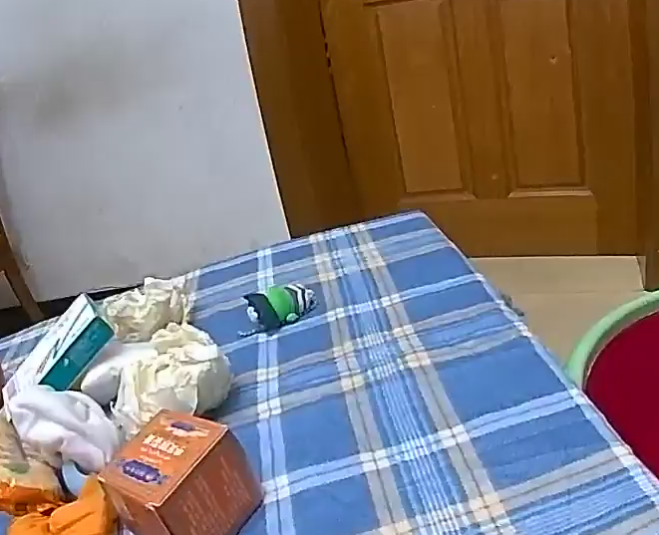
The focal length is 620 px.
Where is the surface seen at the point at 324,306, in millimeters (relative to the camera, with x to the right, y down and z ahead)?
(-3, 27, 423)

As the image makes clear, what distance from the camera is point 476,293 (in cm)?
38.5

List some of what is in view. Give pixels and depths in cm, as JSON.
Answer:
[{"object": "orange box", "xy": [187, 480], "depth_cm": 22.4}]

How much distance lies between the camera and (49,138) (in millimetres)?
1719

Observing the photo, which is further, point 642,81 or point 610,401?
point 642,81

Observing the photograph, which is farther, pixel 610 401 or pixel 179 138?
pixel 179 138

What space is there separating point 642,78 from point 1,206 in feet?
6.406

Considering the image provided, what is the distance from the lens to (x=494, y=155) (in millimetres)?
1564

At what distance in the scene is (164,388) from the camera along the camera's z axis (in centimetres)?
30.1

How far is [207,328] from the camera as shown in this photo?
1.437 ft

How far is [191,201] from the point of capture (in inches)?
65.35

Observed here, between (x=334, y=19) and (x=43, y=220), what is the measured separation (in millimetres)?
1094

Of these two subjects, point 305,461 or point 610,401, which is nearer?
point 305,461

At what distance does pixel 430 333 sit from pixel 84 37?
1.573 metres

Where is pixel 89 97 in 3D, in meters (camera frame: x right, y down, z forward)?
(-0.704, -0.496, 1.615)

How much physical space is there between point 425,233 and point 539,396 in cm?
24.5

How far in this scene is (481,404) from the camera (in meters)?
0.280

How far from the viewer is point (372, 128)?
5.438 feet
